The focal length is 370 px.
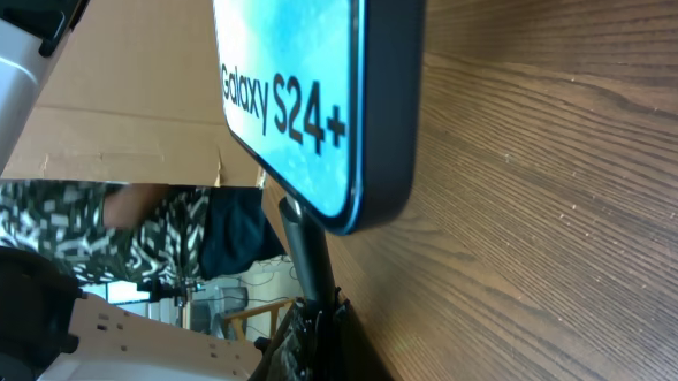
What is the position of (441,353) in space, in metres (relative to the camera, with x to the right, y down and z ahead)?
(0.100, 0.160, 0.371)

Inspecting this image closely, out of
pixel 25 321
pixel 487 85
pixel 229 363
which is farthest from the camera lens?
pixel 229 363

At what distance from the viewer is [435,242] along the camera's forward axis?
381 mm

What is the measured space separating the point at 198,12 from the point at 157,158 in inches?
12.44

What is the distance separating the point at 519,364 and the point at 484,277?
0.070 m

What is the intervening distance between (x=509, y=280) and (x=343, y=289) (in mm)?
288

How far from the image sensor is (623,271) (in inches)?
9.18

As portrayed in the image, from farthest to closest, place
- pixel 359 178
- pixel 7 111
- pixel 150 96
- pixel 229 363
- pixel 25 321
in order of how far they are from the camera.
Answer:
1. pixel 150 96
2. pixel 229 363
3. pixel 25 321
4. pixel 7 111
5. pixel 359 178

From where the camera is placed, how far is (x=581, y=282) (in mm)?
255

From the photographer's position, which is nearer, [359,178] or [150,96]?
[359,178]

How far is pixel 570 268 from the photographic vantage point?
262 millimetres

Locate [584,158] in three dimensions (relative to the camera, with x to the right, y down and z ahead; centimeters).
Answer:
(16.6, -2.2, 25.4)

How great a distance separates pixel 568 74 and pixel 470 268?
0.580 feet

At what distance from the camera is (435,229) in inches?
15.01

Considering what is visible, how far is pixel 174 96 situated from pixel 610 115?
759 mm

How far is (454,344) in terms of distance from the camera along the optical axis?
35.7 centimetres

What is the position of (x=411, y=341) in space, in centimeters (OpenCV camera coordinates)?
(7.9, 16.5, 41.2)

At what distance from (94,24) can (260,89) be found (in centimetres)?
81.0

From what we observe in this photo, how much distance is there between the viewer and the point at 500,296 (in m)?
0.312

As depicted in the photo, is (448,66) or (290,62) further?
(448,66)

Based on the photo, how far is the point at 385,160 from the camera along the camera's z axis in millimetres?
39

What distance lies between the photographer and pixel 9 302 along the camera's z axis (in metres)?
0.243
